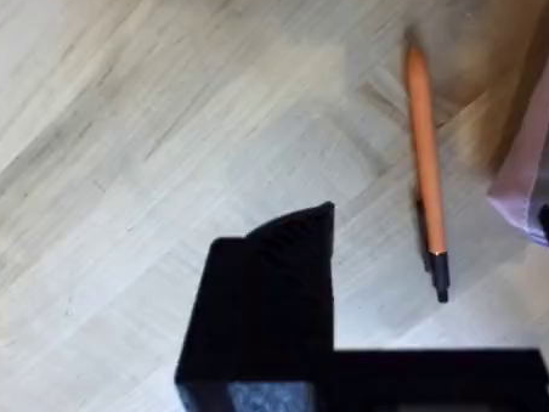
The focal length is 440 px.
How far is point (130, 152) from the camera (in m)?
0.24
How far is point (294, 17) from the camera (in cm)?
22.1
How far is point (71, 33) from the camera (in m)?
0.22
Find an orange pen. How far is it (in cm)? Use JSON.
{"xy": [418, 82], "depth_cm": 22.7}
